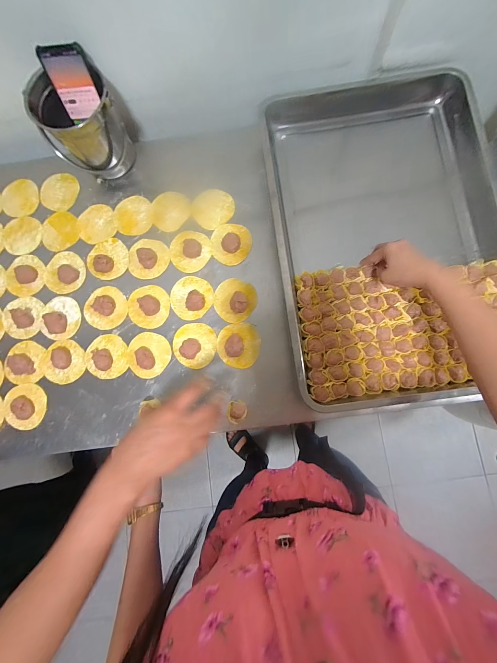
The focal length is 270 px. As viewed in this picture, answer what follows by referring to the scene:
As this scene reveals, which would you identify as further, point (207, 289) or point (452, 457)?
point (452, 457)

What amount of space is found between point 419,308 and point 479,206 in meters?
0.219

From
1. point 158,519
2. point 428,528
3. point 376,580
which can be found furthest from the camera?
point 428,528

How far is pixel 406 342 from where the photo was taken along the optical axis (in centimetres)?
46.0

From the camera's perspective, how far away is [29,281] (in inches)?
21.56

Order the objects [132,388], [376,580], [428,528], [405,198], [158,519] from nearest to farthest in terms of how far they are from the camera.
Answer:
[376,580] < [158,519] < [132,388] < [405,198] < [428,528]

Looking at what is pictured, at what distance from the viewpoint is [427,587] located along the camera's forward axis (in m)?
0.164

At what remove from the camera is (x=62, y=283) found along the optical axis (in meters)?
0.541

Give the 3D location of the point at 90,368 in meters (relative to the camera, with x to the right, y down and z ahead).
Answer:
(-0.292, 0.070, 0.512)

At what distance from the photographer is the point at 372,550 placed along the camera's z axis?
0.188 metres

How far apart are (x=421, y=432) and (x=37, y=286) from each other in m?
1.418

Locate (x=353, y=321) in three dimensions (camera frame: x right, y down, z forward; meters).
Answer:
(0.182, -0.016, 0.468)

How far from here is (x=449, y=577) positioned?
173 millimetres

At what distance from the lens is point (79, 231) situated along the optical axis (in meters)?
0.558

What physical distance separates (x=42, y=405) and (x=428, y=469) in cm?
139.1

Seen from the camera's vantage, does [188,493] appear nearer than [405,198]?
No

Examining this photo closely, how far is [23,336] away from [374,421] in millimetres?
1267

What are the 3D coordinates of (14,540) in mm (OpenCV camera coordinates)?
(-404, 362, 475)

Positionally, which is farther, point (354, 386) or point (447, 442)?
point (447, 442)

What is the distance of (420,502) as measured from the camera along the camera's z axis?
113.4cm

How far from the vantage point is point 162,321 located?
0.521 m

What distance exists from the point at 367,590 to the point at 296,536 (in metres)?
0.077

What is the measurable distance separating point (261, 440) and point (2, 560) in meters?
0.900
